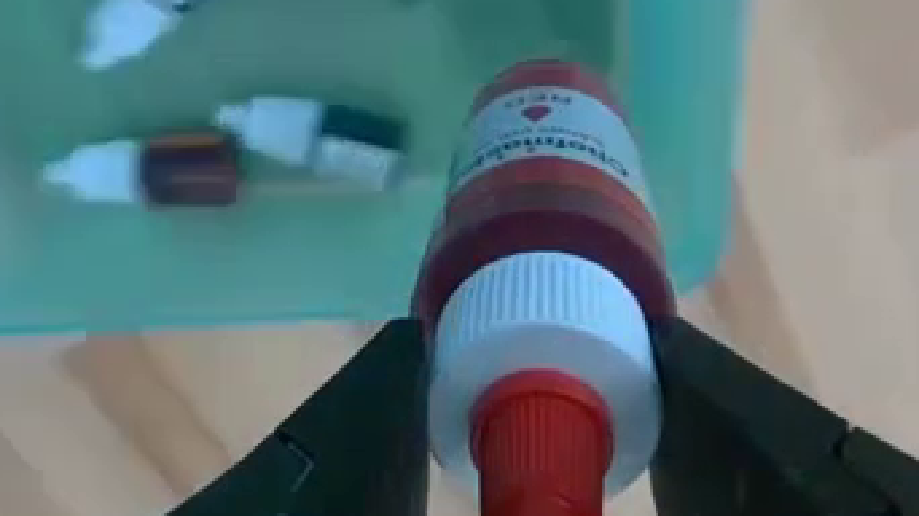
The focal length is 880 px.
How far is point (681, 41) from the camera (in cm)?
24.0
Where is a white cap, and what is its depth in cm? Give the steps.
Location: (92, 173)
Opposite edges: (44, 172), (135, 172)
Size in the image = 135 - 44 = 91 px
Actual size ~ 2.5 cm
Distance = focal length * actual size / size in the image = 880 * 2.5 / 91 = 24.2 cm
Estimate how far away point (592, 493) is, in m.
0.09
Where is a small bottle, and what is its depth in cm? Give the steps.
Location: (331, 141)
Opposite edges: (217, 115), (400, 157)
Size in the image = sqrt((400 - 217)**2 + (157 - 115)**2) = 188 px
Actual size ~ 5.2 cm
Distance = focal length * actual size / size in the image = 880 * 5.2 / 188 = 24.3 cm
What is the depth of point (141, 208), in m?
0.24
